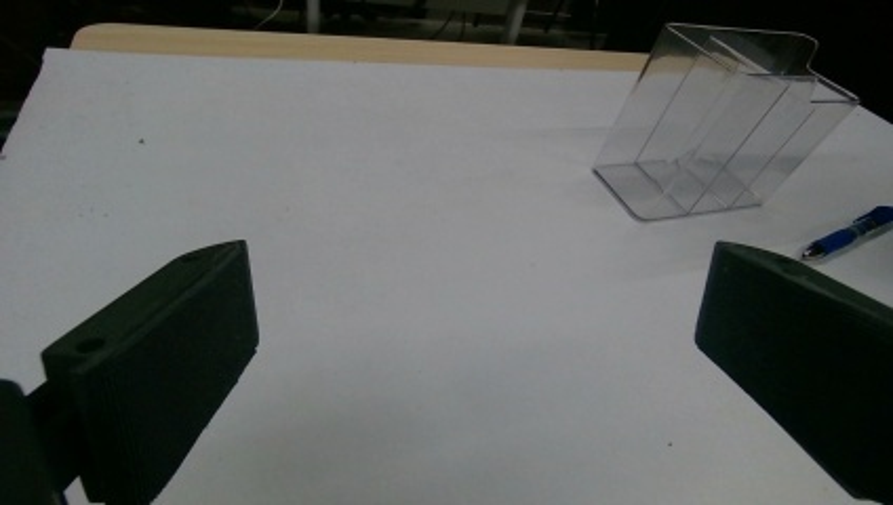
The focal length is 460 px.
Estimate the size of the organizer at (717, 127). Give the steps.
Actual size ≈ 16.3 cm
Edge pixels: (627, 207), (793, 31)
Apparent size = sqrt((793 - 627)^2 + (207 - 31)^2) = 242 px
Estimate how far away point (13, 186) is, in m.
0.222
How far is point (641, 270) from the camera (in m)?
0.271
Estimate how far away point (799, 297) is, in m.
0.076
